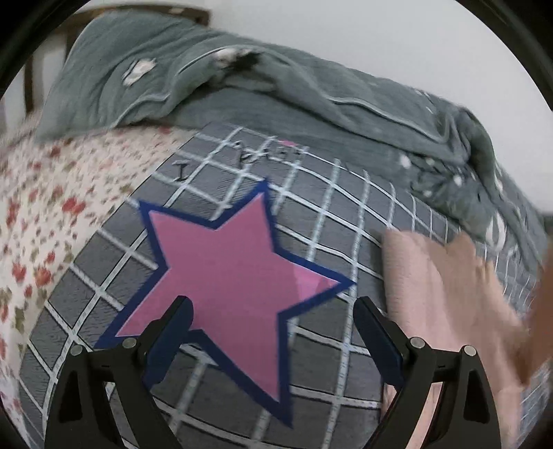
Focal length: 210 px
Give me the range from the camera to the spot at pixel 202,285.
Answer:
13.3 cm
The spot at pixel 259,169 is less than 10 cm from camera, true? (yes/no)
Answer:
no
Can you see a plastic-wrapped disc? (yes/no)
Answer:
no
